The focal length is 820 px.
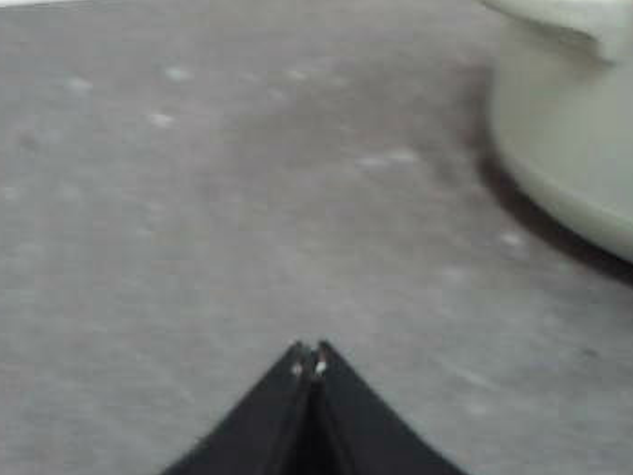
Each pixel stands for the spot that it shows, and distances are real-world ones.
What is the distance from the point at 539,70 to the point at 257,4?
1.240 feet

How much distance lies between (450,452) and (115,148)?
0.271 metres

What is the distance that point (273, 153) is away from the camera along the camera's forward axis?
45.4 centimetres

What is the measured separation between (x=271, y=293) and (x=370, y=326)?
0.151 ft

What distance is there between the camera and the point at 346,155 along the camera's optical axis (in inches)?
17.72

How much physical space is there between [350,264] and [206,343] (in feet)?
0.253

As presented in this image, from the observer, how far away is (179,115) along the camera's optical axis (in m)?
0.496

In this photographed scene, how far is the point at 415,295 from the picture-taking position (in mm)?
347

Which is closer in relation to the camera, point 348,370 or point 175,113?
point 348,370

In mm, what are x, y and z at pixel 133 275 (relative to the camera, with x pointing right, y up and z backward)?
(-80, -17, -361)

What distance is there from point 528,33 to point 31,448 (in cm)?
24.6

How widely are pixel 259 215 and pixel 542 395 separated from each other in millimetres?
164

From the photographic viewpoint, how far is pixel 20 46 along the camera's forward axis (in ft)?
1.955

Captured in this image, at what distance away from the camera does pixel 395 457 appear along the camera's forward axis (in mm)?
93

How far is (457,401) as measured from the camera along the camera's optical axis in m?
0.297

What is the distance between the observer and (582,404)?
29.5cm

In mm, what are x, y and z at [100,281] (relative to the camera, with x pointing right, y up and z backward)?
(-93, -19, -359)

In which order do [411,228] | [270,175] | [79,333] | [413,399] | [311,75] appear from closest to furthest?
[413,399] < [79,333] < [411,228] < [270,175] < [311,75]

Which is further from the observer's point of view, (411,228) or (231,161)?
(231,161)

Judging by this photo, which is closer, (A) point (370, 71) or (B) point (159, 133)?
(B) point (159, 133)

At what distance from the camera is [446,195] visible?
1.355ft

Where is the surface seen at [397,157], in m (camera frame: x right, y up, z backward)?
(0.044, 0.044, -0.447)

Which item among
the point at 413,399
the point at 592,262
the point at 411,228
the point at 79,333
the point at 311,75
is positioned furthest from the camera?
the point at 311,75
